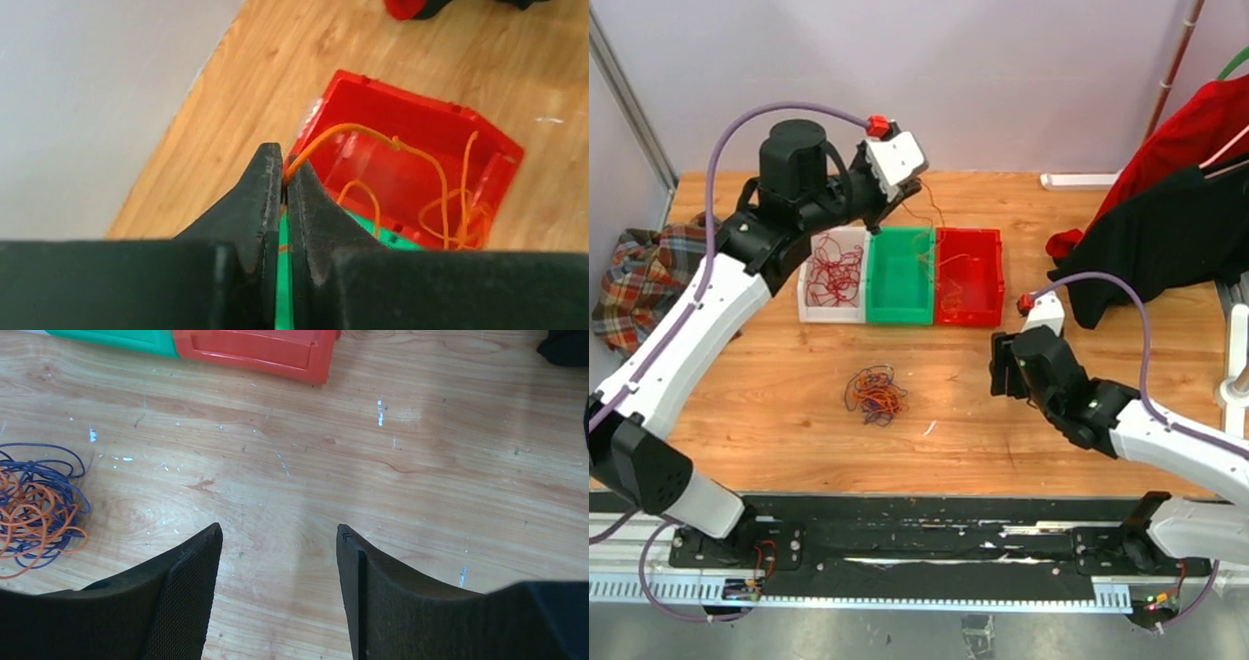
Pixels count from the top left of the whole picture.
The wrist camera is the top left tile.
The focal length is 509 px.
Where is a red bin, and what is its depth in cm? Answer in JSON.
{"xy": [422, 102], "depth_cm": 44.9}
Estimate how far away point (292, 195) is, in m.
0.107
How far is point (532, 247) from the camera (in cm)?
43.2
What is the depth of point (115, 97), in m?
0.579
